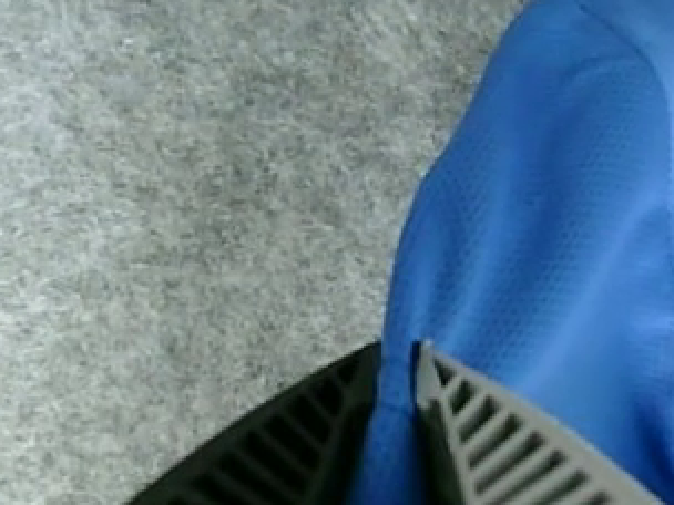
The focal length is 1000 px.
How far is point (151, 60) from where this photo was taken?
232 mm

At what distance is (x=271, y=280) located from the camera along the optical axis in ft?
0.781

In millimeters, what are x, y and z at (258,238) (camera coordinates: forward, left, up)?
(237, 18, 3)

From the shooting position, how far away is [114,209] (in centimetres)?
23.6

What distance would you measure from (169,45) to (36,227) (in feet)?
0.169

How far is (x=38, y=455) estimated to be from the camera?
24.4 centimetres

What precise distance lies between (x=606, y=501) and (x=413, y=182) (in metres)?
0.143

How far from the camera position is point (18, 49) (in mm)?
232

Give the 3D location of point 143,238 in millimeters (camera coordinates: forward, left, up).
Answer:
(237, 45, 3)

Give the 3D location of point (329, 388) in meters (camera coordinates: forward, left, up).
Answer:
(0.127, 0.001, -0.017)

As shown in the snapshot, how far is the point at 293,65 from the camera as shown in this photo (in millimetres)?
231

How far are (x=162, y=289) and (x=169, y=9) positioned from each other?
6.4 centimetres

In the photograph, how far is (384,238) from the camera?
9.30 inches

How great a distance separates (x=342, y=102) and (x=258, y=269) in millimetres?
44

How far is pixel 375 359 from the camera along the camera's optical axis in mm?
135

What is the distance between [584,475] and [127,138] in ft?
0.521

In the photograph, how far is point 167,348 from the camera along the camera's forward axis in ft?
0.789

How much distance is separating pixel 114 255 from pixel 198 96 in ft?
0.137
